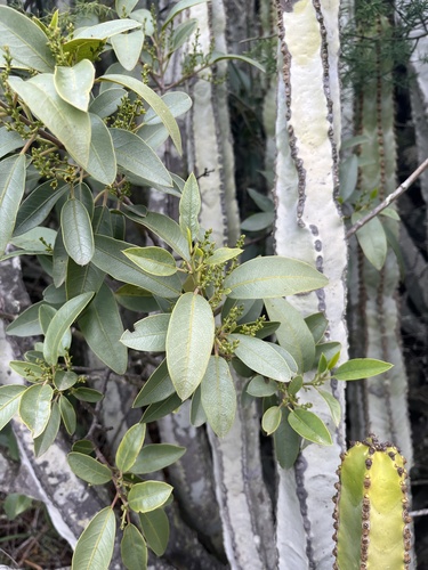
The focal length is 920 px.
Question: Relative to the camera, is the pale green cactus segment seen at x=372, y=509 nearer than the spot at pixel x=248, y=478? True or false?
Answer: True

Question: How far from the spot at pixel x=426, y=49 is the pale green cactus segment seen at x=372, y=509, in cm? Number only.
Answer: 58.3

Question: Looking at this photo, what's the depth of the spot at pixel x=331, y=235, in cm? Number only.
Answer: 84.1

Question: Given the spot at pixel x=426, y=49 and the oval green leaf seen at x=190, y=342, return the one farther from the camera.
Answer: spot at pixel x=426, y=49

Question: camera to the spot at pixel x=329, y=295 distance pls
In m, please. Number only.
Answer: 0.857

